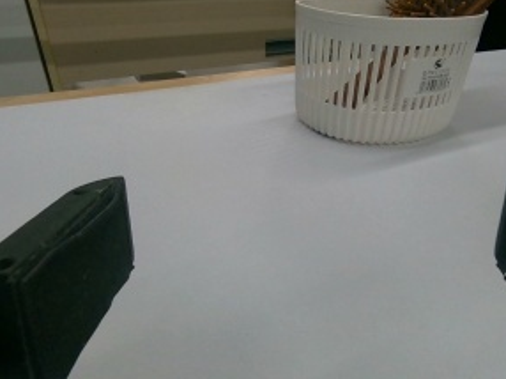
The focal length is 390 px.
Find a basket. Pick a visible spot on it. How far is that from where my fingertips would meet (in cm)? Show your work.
Where the fingertips would meet: pixel (305, 192), depth ≈ 11.4 cm
Basket: pixel (383, 64), depth ≈ 28.1 cm
Ahead = object depth - fingertip depth = 28.1 - 11.4 = 16.7 cm
Right of the fingertips ≈ 7.1 cm
Down from the fingertips ≈ -8.2 cm
Straight-line distance = √(ahead² + right² + down²) = √(16.7² + 7.1² + (-8.2)²) = 19.9 cm
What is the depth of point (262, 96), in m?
0.416
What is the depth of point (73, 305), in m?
0.067
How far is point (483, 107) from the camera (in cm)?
40.3
